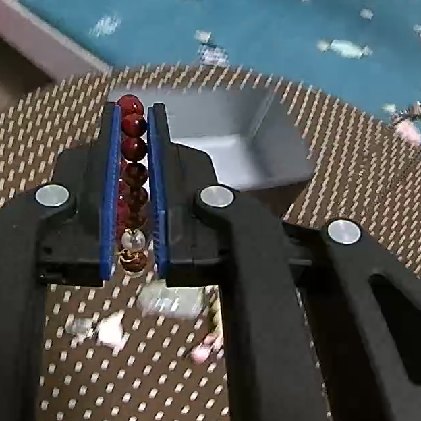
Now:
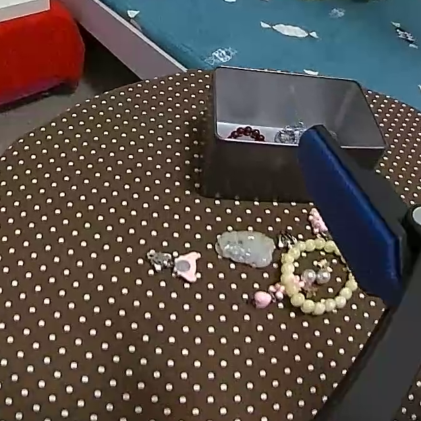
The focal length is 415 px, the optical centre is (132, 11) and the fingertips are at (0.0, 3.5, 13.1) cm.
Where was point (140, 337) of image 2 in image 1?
[81, 416]
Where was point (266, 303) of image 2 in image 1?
[205, 356]
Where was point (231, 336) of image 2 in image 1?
[176, 395]
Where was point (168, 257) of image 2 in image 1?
[89, 323]
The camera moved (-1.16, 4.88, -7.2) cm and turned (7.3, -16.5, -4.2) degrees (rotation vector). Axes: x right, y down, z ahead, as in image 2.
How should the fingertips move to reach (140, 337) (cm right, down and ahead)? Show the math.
In image 1: (81, 416)
Lens distortion: too large to triangulate
Depth ≈ 19.8 cm
Right of the camera ≈ 0.5 cm
Down from the camera ≈ 20.2 cm
Offset = (right, down, depth) - fingertips = (0.5, 20.2, 19.8) - (0.0, 3.5, 13.1) = (0.5, 16.7, 6.7) cm
Would closing now pinch that exact spot? no
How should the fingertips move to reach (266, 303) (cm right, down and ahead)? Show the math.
In image 1: (205, 356)
Lens distortion: too large to triangulate
Depth ≈ 21.4 cm
Right of the camera ≈ 8.9 cm
Down from the camera ≈ 19.4 cm
Offset = (right, down, depth) - fingertips = (8.9, 19.4, 21.4) - (0.0, 3.5, 13.1) = (8.9, 15.9, 8.3) cm
Would closing now pinch that exact spot? no
